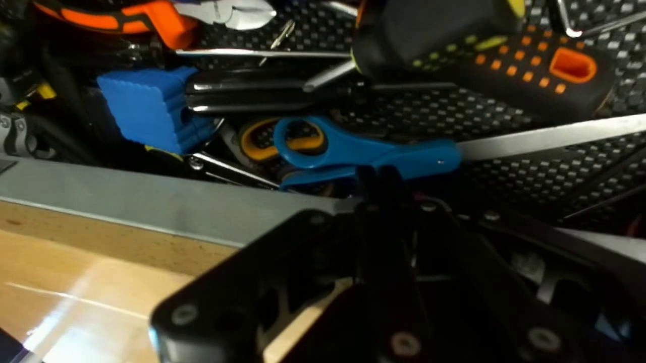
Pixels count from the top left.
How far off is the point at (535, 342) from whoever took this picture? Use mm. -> 67 millimetres
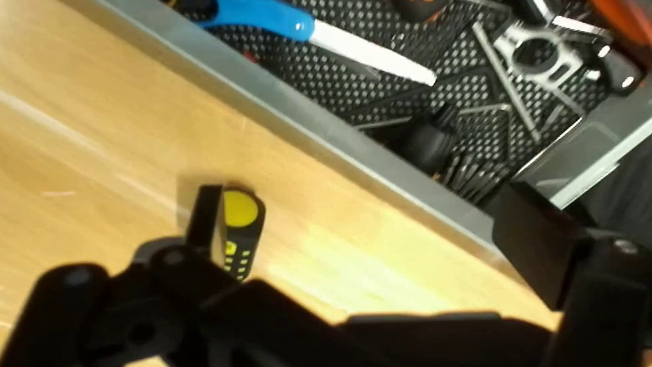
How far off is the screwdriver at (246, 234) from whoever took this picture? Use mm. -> 229 millimetres
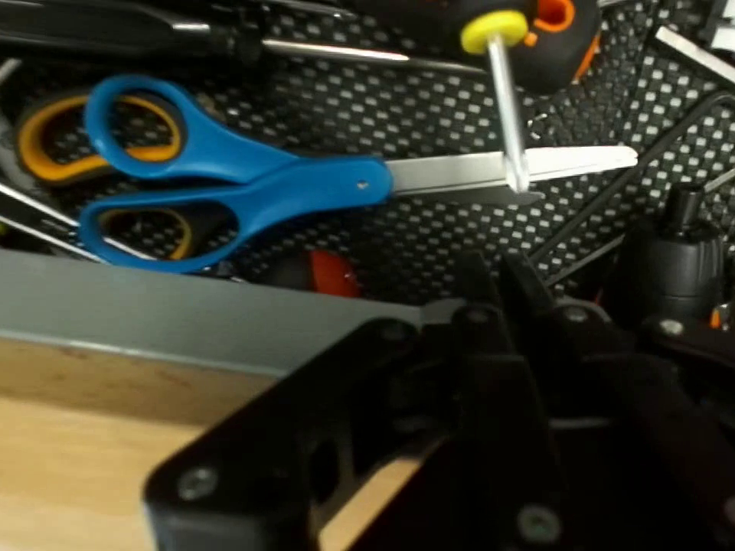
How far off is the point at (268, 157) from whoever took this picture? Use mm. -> 221 millimetres
